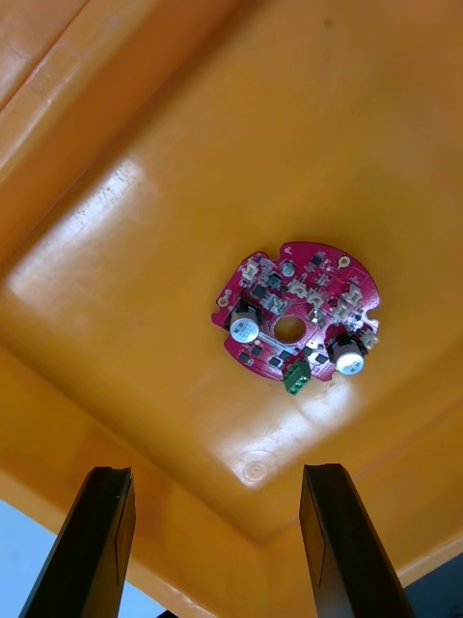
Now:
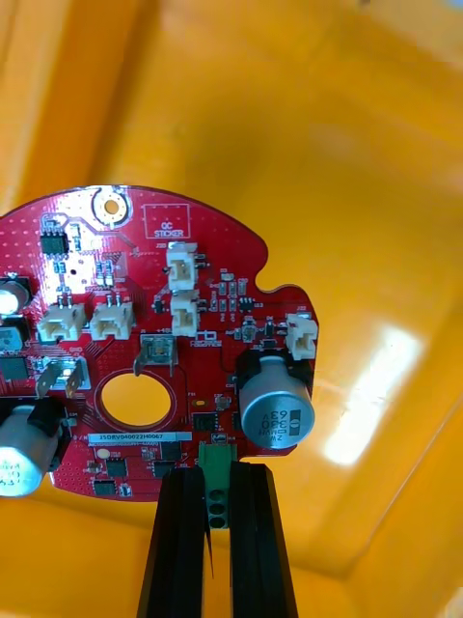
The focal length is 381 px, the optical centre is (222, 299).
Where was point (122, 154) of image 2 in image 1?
[265, 16]
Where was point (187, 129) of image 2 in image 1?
[339, 26]
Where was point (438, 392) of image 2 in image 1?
[428, 398]
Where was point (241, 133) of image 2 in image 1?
[385, 57]
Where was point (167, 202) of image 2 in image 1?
moved
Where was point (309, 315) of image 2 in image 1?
moved
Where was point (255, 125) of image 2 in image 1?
[402, 55]
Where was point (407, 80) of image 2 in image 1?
out of view
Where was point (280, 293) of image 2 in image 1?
moved
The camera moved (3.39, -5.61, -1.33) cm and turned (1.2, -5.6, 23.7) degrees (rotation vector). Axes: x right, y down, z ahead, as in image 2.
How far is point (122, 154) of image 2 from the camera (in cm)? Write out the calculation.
Same point in image 1: (265, 16)
Lens distortion: small
Corrected for the turn = (265, 16) rotated by (-1.2, 5.6, -23.7) degrees = (186, 27)
Disparity in y = 27 - 154 = -127 px
Pixels from centre = 27 - 299 = -272 px
Depth = (focal length * move down - pixels from centre * move ahead) / disparity = (381 * (-5.61) - (-272) * (-1.33)) / (-127) = (-2137.41 - 361.76) / (-127) = -2499.17 / (-127) = 19.7 cm
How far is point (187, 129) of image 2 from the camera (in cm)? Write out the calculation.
Same point in image 1: (339, 26)
Lens distortion: too large to triangulate
Estimated depth ~ 19.2 cm
